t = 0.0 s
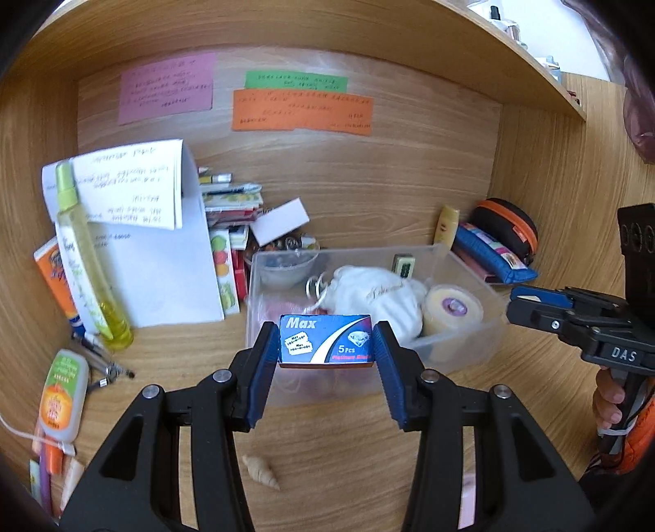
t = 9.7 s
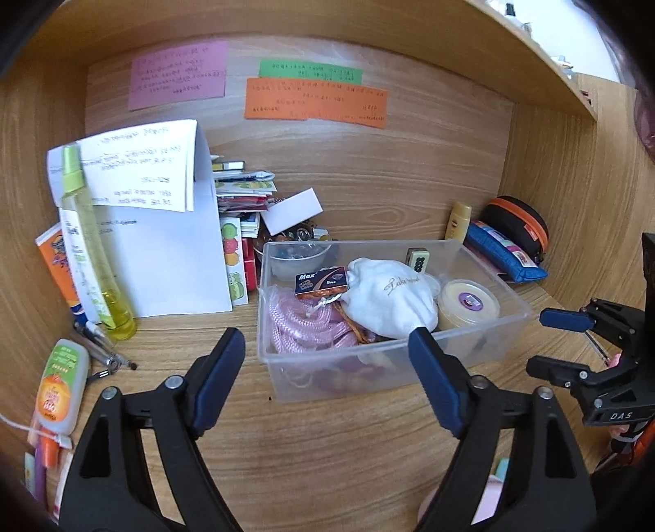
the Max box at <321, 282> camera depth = 221 millimeters
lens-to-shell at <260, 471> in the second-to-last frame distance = 138 millimeters
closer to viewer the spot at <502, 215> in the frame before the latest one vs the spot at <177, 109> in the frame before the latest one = The spot at <177, 109> in the frame before the latest one
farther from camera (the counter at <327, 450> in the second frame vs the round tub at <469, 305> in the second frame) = The round tub
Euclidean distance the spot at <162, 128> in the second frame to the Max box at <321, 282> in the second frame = 181 millimeters
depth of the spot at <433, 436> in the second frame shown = 161 millimeters
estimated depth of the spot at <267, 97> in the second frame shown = 262 millimeters
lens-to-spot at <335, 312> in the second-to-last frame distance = 213 millimeters
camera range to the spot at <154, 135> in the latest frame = 131 millimeters
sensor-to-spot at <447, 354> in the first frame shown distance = 196 millimeters
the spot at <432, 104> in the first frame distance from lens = 335 millimeters
